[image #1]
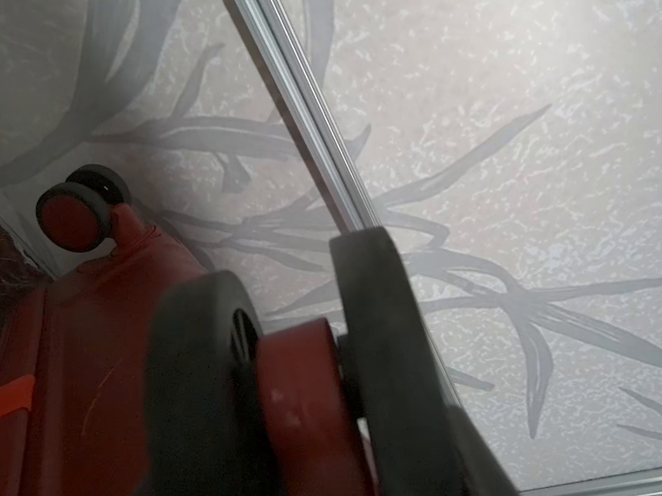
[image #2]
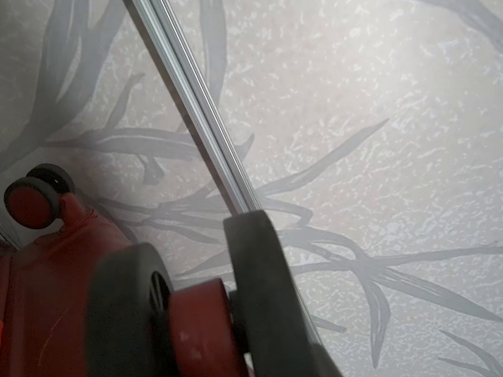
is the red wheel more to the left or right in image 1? Left.
